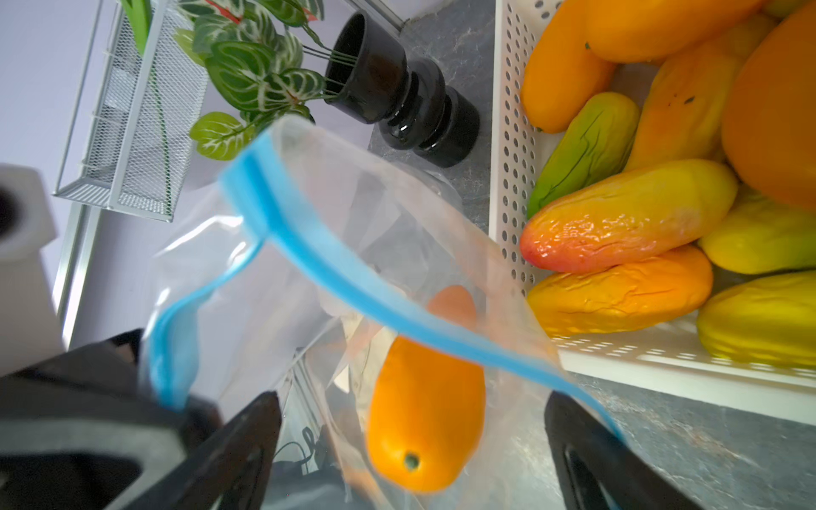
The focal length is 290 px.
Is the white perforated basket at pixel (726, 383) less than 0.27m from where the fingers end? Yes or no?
yes

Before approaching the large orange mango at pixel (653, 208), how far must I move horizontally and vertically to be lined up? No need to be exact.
0.13m to the right, then 0.04m up

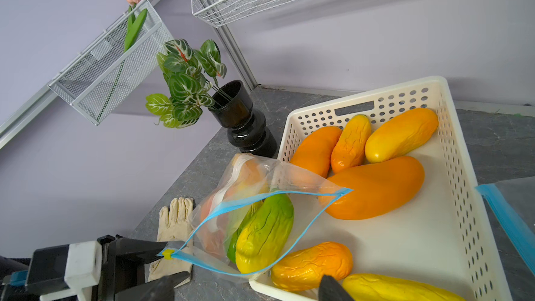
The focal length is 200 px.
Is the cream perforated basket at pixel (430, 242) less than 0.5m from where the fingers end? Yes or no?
yes

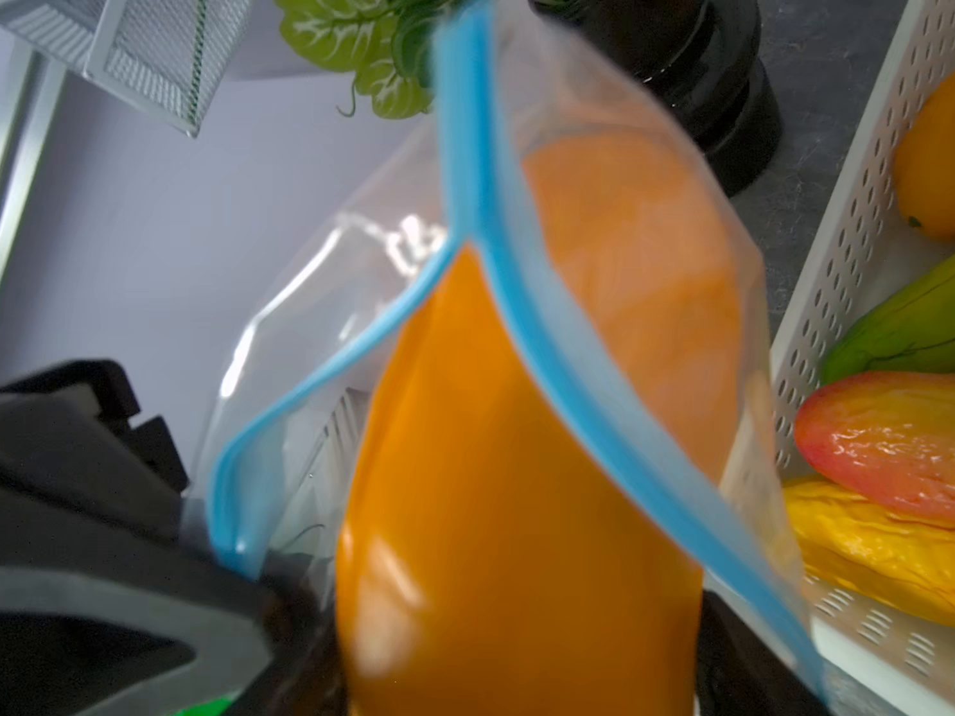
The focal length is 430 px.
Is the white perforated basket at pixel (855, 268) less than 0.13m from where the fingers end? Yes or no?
no

